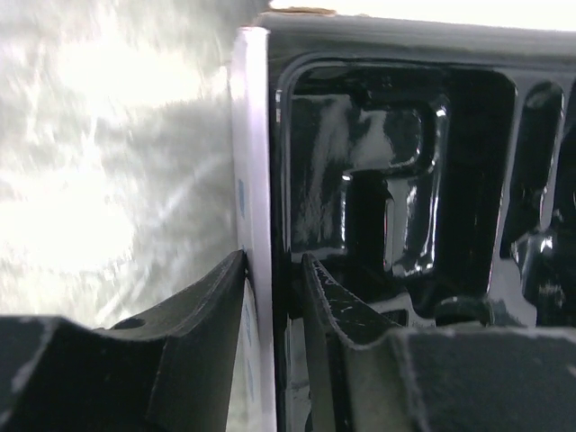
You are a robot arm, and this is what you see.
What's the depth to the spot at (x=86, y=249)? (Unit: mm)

Around 164 millimetres.

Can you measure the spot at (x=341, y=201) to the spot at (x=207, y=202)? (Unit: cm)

Looks like 7 centimetres.

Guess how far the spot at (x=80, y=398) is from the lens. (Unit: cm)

Estimated at 4 centimetres.

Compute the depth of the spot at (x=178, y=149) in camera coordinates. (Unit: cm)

Roughly 17 centimetres from the viewpoint.

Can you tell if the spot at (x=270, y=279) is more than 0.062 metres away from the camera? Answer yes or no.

yes

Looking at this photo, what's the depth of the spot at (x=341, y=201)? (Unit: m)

Approximately 0.18 metres.

